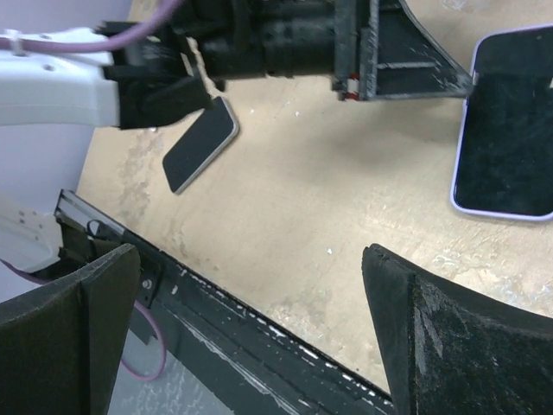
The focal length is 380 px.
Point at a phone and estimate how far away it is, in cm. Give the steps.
Position in the image: (531, 60)
Edge pixels: (503, 217), (535, 26)
Size in the image = sqrt((535 - 503)**2 + (217 - 26)**2) = 194 px
Physical size ~ 15.0 cm
Depth = focal length * physical size / size in the image = 380 * 15.0 / 194 = 29.4 cm
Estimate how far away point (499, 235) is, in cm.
29.3
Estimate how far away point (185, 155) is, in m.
0.539
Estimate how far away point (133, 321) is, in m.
0.562
